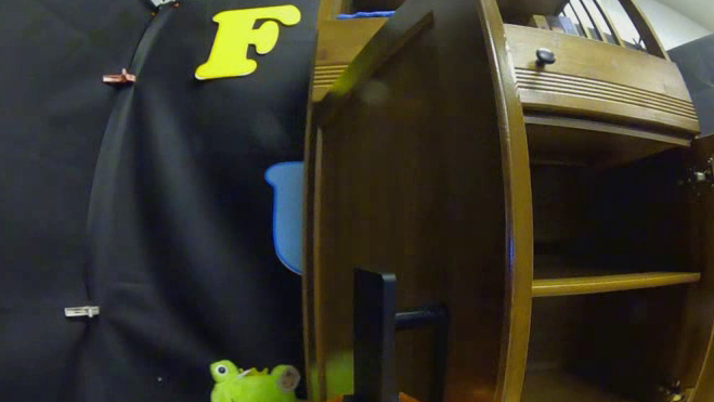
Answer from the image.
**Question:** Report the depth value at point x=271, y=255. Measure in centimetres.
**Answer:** About 82.4 cm from the camera.

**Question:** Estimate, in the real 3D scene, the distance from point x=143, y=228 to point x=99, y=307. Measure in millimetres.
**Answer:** It's about 270 mm.

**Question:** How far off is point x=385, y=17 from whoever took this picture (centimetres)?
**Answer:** Its depth is about 41.0 cm.

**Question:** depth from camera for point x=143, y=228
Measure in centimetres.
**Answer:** About 78.7 cm from the camera.

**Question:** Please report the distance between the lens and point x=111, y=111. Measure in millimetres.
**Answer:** Somewhere near 773 mm.

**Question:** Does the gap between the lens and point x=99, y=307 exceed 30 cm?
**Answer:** Yes.

